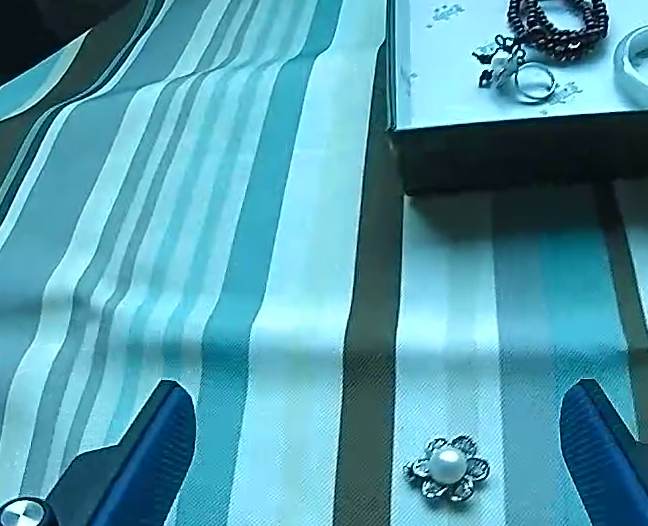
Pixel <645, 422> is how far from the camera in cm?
15.6 cm
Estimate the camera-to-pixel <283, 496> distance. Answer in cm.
17.3 cm
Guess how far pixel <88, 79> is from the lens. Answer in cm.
40.6 cm
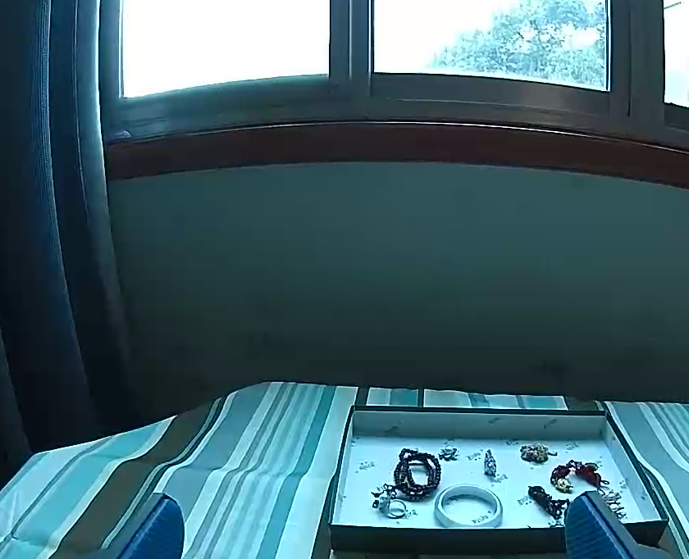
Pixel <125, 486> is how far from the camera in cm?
49.0 cm
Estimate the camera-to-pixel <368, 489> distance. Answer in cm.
48.5 cm
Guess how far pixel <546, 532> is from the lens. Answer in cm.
37.0 cm
